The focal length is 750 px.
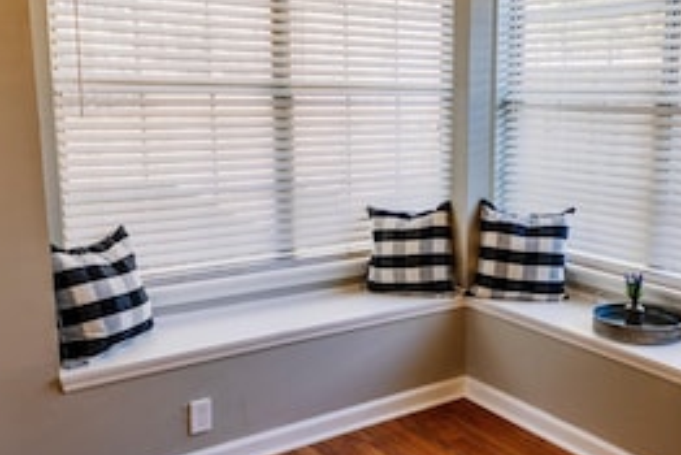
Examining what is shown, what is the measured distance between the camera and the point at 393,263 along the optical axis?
3.40 m

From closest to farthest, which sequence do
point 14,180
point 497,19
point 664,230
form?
1. point 14,180
2. point 664,230
3. point 497,19

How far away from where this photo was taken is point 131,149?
298cm

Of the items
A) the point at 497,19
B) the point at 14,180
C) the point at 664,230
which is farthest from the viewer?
the point at 497,19

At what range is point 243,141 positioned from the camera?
126 inches

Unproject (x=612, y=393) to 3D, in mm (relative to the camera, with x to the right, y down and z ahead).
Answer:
(1013, 617, 2686)

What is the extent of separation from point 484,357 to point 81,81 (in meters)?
1.97

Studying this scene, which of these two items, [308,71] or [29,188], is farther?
[308,71]

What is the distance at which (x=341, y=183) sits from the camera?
3.43 meters

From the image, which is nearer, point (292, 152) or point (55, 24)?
point (55, 24)

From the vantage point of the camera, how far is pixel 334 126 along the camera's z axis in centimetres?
337

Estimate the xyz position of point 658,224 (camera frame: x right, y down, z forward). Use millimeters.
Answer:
(1307, -10, 2922)

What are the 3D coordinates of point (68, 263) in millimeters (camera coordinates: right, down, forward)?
(-875, 117, 2681)

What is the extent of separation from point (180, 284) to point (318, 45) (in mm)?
1149

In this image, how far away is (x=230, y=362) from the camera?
2.87 metres

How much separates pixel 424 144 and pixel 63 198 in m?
1.57

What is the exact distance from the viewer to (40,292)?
2.52 metres

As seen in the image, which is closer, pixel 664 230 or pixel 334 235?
pixel 664 230

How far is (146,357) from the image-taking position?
2.71 m

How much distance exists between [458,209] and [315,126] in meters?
0.75

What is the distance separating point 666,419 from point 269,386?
4.82 ft

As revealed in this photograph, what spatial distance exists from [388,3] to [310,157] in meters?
0.79

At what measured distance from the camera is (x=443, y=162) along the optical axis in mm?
3612
